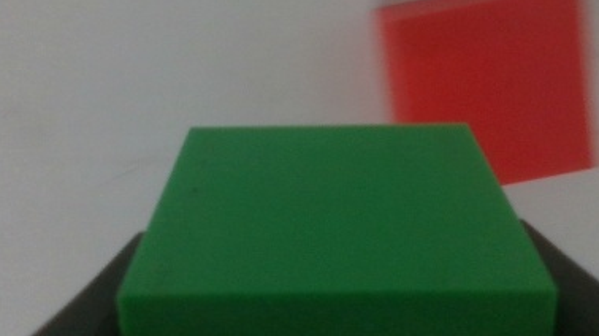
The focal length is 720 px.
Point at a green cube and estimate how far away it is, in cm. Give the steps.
Location: (338, 268)
Edge pixels: (135, 255), (537, 255)
Size in pixels = 537 - 135 = 402 px
True size ≈ 5.5 cm
Distance from the camera = focal length * true size / size in pixels = 720 * 5.5 / 402 = 9.9 cm
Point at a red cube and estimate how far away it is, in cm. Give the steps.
Location: (485, 45)
Edge pixels: (391, 102), (586, 69)
Size in pixels = sqrt((586 - 391)^2 + (102 - 69)^2) = 198 px
True size ≈ 5.0 cm
Distance from the camera = focal length * true size / size in pixels = 720 * 5.0 / 198 = 18.2 cm
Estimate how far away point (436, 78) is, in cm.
18.3
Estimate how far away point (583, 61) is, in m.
0.183
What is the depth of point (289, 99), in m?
0.235
